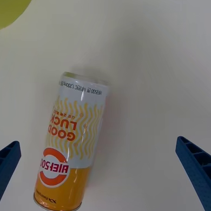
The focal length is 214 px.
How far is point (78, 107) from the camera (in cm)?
20.0
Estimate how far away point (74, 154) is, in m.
0.200
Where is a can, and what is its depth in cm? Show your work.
Position in the image: (72, 143)
Edge pixels: (46, 138), (95, 149)
Size in pixels = sqrt((95 - 46)^2 + (149 - 138)^2) = 50 px
Actual size: about 5.0 cm
Depth = focal length * actual size / size in pixels = 214 * 5.0 / 50 = 21.4 cm
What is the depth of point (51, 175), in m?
0.201
